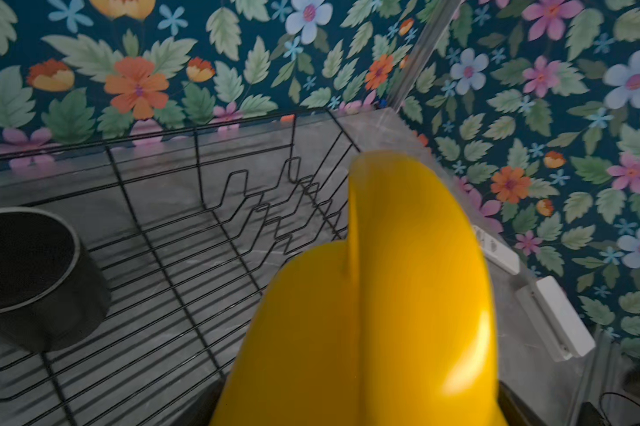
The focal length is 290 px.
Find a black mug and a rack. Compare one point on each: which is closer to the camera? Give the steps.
Black mug: pixel (48, 312), depth ≈ 21.8 cm
Rack: pixel (191, 207), depth ≈ 41.0 cm
Comparison: 21.8 < 41.0
Closer: black mug
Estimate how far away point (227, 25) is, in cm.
40.1
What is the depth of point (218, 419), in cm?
7.1
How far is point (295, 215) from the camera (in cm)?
47.7
